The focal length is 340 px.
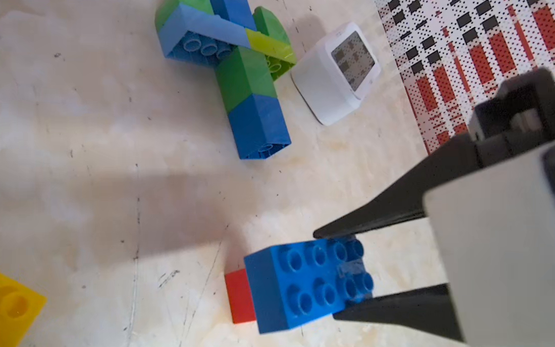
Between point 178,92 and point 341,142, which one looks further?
point 341,142

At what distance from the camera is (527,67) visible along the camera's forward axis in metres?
0.62

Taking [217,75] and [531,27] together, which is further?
[531,27]

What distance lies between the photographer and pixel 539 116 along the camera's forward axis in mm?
124

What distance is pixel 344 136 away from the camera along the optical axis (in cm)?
43.6

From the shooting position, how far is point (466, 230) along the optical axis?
6.2 centimetres

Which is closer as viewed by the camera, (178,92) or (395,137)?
(178,92)

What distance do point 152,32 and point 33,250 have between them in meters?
0.17

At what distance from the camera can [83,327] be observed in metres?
0.16

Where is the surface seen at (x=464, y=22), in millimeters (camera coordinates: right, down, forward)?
(351, -263, 686)

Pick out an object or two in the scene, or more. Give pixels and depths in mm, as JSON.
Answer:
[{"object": "red brick", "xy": [238, 296], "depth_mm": 221}, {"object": "small white gadget", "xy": [337, 74], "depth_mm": 366}]

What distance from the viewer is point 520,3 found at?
0.63 meters

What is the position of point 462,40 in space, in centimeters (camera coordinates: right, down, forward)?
(34.9, -23.2, 68.6)

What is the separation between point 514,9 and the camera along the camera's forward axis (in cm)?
63.7

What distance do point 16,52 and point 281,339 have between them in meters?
0.23

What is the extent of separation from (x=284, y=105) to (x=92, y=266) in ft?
0.79

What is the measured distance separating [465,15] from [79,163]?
732 millimetres

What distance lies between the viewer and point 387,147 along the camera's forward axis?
0.53m
